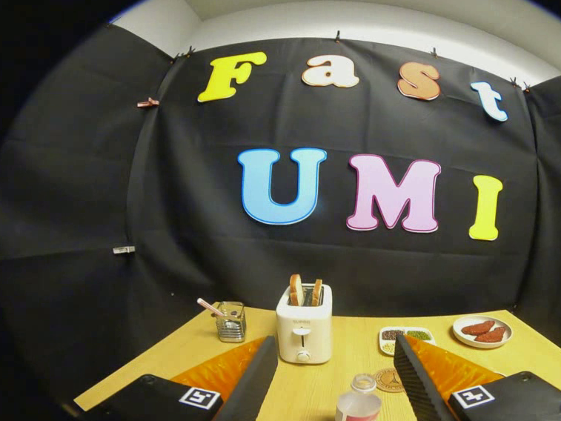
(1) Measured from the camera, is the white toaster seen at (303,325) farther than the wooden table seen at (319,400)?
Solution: yes
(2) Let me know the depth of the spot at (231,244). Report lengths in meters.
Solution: Roughly 0.847 meters.
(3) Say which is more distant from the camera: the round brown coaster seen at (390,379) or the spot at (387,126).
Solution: It would be the spot at (387,126).
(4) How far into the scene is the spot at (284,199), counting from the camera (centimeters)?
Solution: Its depth is about 83.5 centimeters.
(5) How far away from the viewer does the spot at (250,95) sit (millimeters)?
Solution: 891 millimeters or so.
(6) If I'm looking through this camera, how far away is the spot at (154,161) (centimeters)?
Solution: That's 93.0 centimeters.
